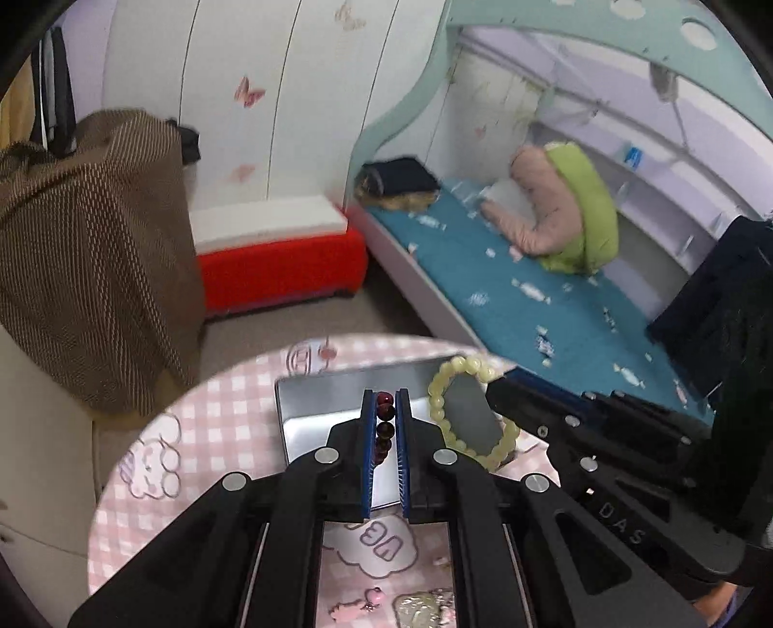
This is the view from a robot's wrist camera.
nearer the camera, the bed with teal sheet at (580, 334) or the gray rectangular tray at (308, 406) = The gray rectangular tray.
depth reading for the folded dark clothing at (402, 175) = 1186 millimetres.
